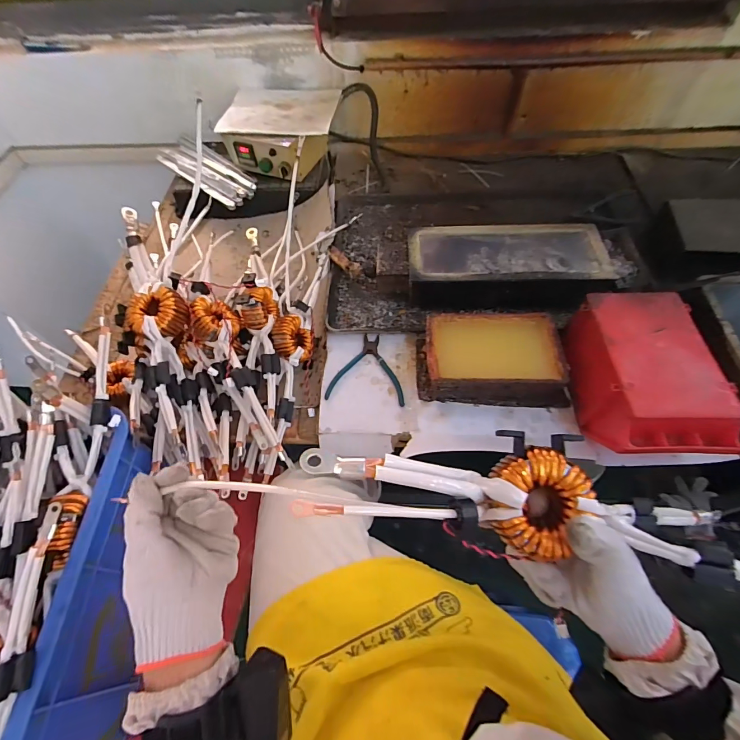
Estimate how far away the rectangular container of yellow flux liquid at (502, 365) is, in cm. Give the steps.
Edges: (417, 361), (566, 362)
Physical span across the view ≈ 24.0 cm
Apparent span = √((566 − 417)² + (362 − 361)²) = 149 px
Focal length ≈ 380 px
Depth = focal length × physical span / apparent span = 380 × 24.0 / 149 = 61.2 cm
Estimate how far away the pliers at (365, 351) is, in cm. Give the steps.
Edges: (323, 396), (404, 396)
Physical span across the view ≈ 13.7 cm
Apparent span = 404 − 323 = 81 px
Depth = focal length × physical span / apparent span = 380 × 13.7 / 81 = 64.3 cm
